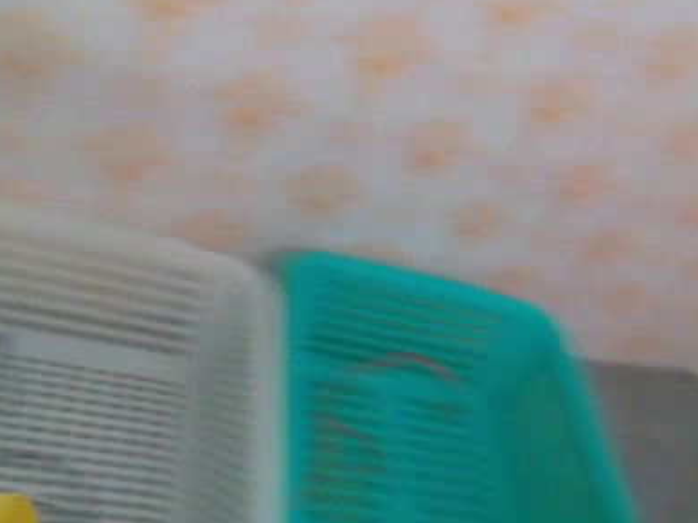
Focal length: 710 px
**Question:** Point (549, 142) is how far from the camera? Tell me briefly.
**Answer:** That's 55.1 centimetres.

**Question:** Report the depth value at point (119, 99). Tell me briefly.
**Answer:** About 46.0 centimetres from the camera.

**Question:** Camera-to-point (54, 496) range? Tell me briefly.
**Answer:** 46.0 centimetres.

**Question:** Which sits closer to the camera, point (445, 446) or point (616, 29), in this frame? Tell me briefly.
**Answer:** Going with point (616, 29).

**Question:** Could you work out the distance between point (54, 496) and point (549, 142)? Tell me briefly.
**Answer:** Roughly 43.5 centimetres in a straight line.

**Question:** Tell me the distance from the viewpoint to point (578, 230). Tell me briefly.
**Answer:** I'd estimate 63.2 centimetres.

**Question:** What's the z-distance of point (662, 193) from the camera? Tell me briefly.
**Answer:** Close to 61.6 centimetres.

